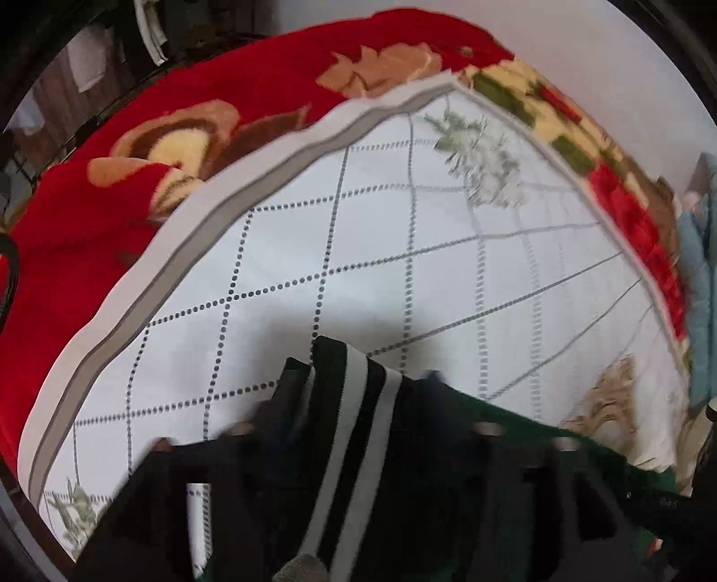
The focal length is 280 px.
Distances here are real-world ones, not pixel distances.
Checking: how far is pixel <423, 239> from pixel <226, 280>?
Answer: approximately 13.5 centimeters
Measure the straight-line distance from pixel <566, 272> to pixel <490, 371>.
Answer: approximately 14.9 centimeters
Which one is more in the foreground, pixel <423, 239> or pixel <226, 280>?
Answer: pixel <226, 280>
